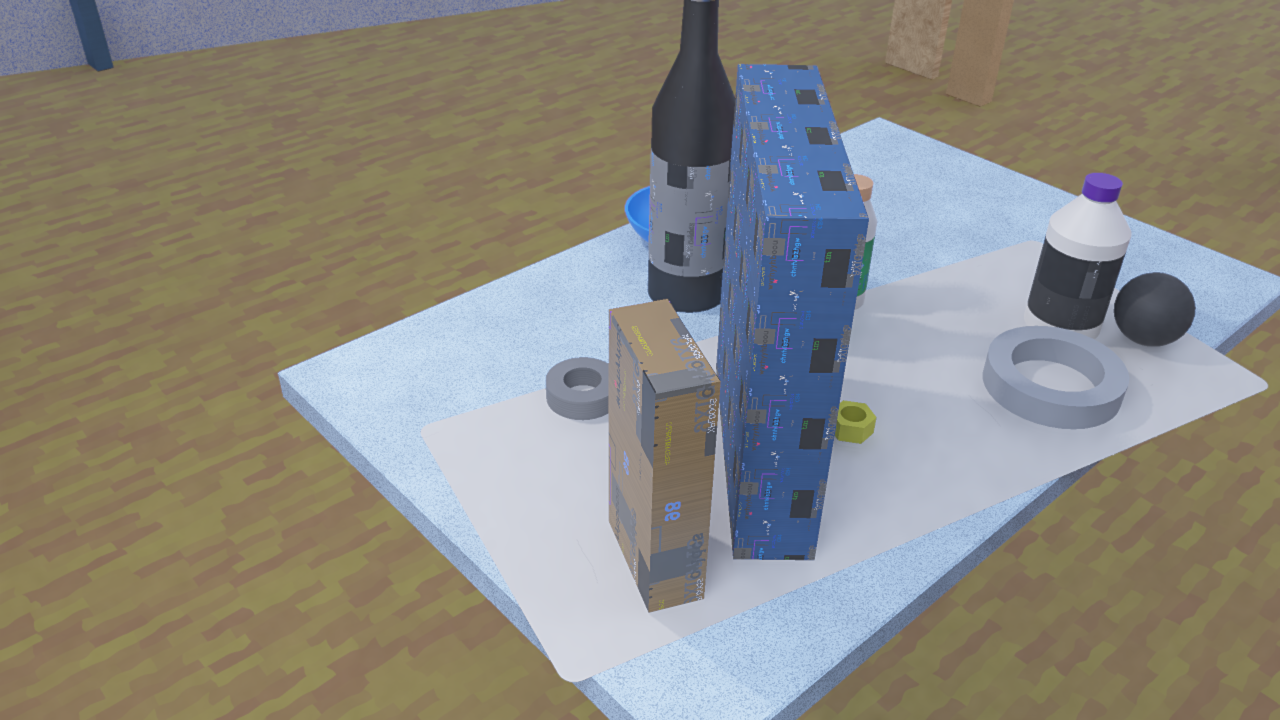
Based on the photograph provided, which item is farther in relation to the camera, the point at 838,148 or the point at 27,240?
the point at 27,240

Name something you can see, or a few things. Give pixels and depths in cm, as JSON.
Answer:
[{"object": "bottle", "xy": [1080, 260], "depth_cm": 94.3}, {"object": "box", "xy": [785, 307], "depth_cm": 64.4}]

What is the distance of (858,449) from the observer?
2.850 feet

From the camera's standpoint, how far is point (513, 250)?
2.73m

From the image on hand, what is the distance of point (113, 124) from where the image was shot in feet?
10.78

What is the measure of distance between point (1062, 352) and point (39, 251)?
8.353 feet

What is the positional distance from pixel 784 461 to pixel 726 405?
133mm

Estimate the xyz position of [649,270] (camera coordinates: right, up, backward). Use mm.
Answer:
(9, 84, -1028)

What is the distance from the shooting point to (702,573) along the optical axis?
72.4 cm

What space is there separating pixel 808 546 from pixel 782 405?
12.9 cm

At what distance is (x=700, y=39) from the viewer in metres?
0.89

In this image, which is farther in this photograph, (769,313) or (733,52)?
(733,52)

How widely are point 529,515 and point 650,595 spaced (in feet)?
0.42

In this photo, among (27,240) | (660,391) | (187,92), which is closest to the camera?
(660,391)

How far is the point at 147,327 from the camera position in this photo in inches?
95.84

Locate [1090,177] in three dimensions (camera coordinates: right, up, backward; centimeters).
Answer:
(38.7, 15.7, -93.7)

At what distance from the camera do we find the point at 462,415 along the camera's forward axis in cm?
89.5

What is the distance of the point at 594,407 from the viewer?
2.909 feet
